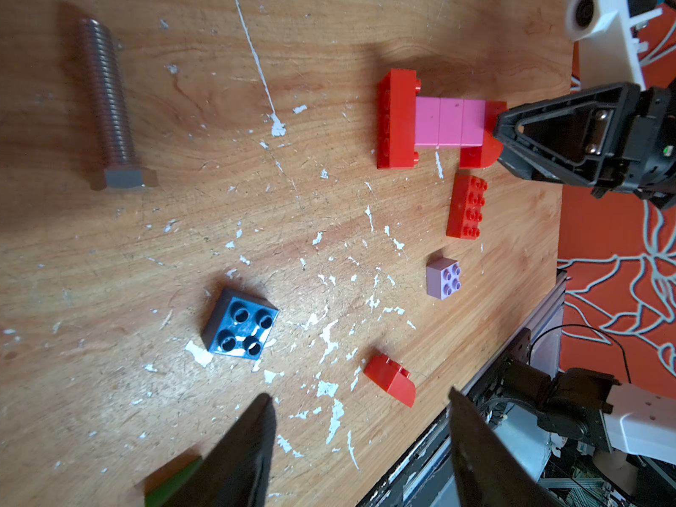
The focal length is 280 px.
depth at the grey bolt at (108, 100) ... 12.7 cm
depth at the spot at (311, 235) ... 21.2 cm
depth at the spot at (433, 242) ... 30.1 cm
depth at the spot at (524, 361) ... 52.4 cm
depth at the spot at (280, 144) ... 18.6 cm
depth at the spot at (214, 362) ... 18.7 cm
